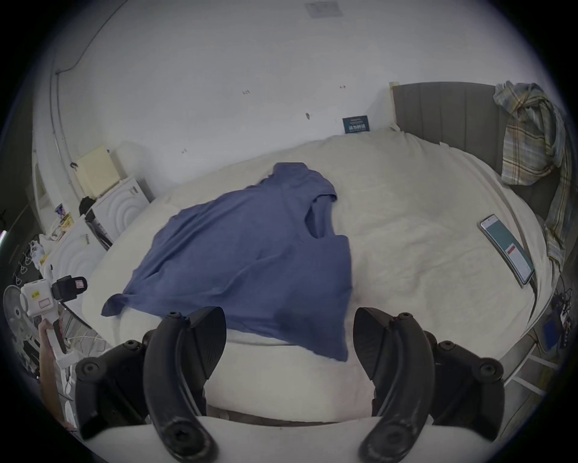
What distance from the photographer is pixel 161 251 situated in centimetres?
41.1

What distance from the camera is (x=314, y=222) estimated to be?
1.112 feet

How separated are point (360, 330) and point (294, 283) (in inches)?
6.17

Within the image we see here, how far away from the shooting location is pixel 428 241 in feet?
0.74

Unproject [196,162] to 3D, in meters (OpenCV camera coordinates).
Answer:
(-0.739, -0.551, 1.171)

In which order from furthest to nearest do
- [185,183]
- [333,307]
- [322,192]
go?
[185,183], [322,192], [333,307]

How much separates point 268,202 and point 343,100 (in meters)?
0.95

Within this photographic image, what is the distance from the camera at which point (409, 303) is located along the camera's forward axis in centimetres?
17.1

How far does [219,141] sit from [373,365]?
135.2cm

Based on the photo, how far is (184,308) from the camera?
252mm

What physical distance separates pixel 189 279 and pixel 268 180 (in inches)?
15.31

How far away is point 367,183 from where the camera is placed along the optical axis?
0.40 metres

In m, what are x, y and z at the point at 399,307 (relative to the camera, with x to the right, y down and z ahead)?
(0.141, 0.096, 0.174)

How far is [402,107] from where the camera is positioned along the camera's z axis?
667 mm

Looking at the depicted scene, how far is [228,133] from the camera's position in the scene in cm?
102.8

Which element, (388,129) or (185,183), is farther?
(185,183)

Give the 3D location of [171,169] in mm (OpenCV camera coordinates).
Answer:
(-1028, -544, 1204)

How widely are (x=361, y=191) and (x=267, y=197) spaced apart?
25.2cm

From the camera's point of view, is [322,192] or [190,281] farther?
[322,192]

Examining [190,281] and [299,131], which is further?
[299,131]

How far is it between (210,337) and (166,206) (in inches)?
40.67

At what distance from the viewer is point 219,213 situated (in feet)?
1.57

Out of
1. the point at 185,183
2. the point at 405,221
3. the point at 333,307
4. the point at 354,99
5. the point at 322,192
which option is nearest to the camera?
the point at 333,307
